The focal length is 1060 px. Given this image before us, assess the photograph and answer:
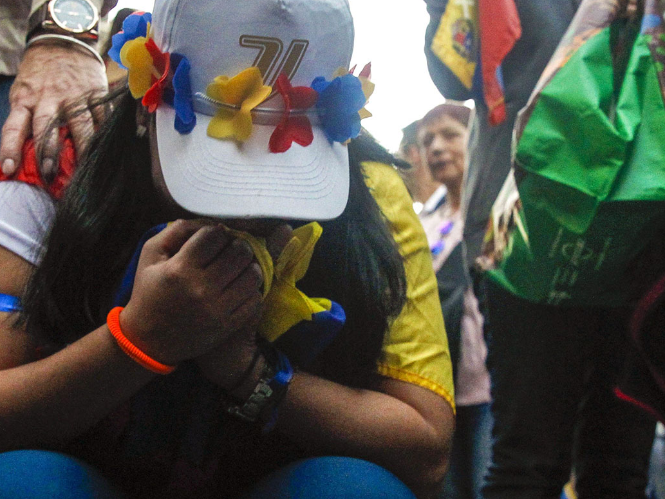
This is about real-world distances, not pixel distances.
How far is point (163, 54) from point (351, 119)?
19cm

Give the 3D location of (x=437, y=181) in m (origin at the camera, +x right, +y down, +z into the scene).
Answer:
(0.37, -0.24, 3.88)

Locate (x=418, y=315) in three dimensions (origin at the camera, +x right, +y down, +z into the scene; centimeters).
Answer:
(10, 8, 121)

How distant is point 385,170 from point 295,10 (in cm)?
31

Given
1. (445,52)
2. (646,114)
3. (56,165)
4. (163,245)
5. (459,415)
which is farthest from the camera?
(459,415)

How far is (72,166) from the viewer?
46.7 inches

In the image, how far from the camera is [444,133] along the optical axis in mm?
3816

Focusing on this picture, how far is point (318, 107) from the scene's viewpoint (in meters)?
1.04

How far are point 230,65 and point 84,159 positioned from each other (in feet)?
0.73

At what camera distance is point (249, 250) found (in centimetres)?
99

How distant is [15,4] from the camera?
1478 mm

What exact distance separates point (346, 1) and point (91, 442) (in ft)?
1.76

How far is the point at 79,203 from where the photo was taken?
110cm

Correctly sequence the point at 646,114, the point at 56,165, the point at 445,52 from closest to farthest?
the point at 56,165
the point at 646,114
the point at 445,52

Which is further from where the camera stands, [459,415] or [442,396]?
[459,415]

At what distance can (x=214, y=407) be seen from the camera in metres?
1.15

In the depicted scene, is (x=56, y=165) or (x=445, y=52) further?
(x=445, y=52)

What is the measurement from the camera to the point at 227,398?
1.06 meters

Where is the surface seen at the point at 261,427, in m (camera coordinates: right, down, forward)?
(-0.07, 0.19, 1.10)

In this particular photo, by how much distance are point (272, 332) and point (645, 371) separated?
0.88m

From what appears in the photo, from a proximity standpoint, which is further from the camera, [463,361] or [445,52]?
[463,361]

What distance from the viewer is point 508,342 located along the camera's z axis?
71.4 inches

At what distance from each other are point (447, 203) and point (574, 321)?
1850 millimetres
